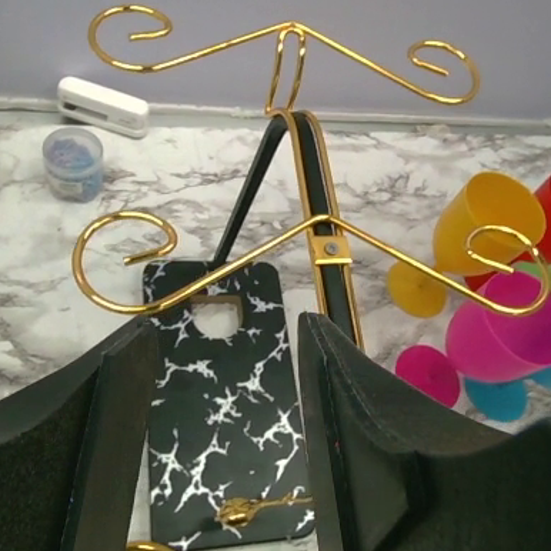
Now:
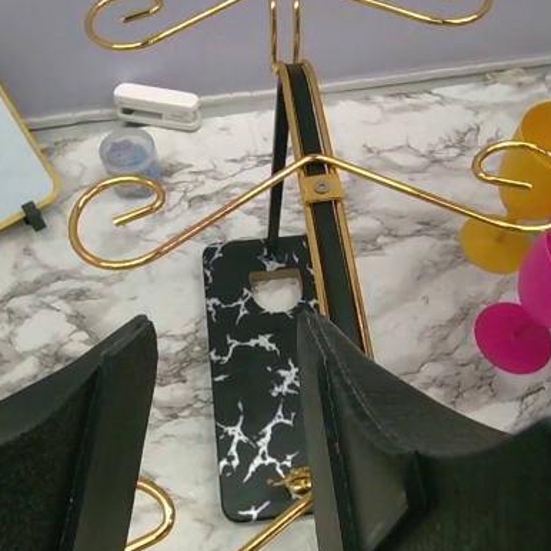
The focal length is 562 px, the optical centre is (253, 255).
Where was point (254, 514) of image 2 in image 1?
[185, 545]
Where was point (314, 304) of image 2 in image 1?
[253, 333]
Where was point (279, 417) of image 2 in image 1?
[213, 446]
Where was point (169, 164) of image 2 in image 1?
[111, 170]
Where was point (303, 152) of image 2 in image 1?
[311, 208]
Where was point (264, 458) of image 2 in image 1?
[197, 488]
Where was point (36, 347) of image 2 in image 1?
out of view
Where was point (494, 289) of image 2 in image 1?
[414, 331]
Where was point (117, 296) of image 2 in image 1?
[48, 305]
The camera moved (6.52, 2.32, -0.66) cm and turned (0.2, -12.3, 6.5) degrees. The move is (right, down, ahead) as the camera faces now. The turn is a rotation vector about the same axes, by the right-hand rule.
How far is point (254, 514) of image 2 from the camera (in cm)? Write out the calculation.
Same point in image 1: (185, 545)
Lens distortion: small
Corrected for the turn = (185, 545) rotated by (-0.2, 12.3, -6.5) degrees = (339, 547)
Disparity in x = 339 - 254 = 85 px
Pixels from centre = 339 - 253 = 86 px
Depth = (focal length * move right - pixels from centre * move ahead) / disparity = (562 * 6.52 - 86 * (-0.66)) / 85 = (3664.24 - (-56.76)) / 85 = 3721 / 85 = 43.8 cm
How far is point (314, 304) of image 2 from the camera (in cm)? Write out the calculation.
Same point in image 1: (253, 333)
Lens distortion: small
Corrected for the turn = (253, 333) rotated by (-0.2, 12.3, -6.5) degrees = (385, 330)
Disparity in x = 385 - 314 = 71 px
Pixels from centre = 385 - 253 = 132 px
Depth = (focal length * move right - pixels from centre * move ahead) / disparity = (562 * 6.52 - 132 * (-0.66)) / 71 = (3664.24 - (-87.12)) / 71 = 3751.36 / 71 = 52.8 cm
